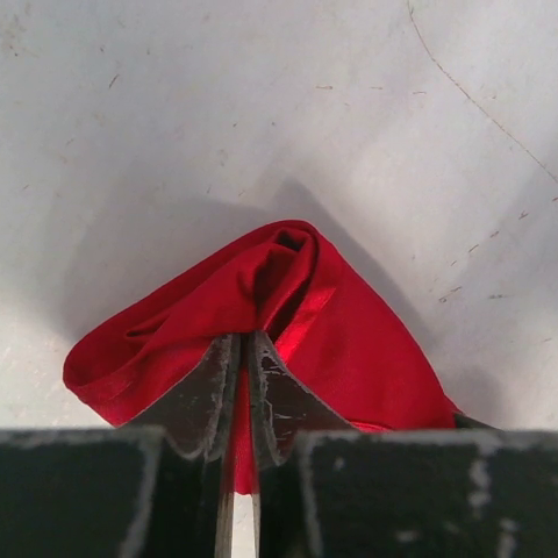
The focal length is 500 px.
1. Does the direction the gripper faces take it within 32 mm of the red cloth at (x=277, y=285)?
yes
2. How much distance separates the camera from the red cloth at (x=277, y=285)? Tell me briefly.
Approximately 146 mm.
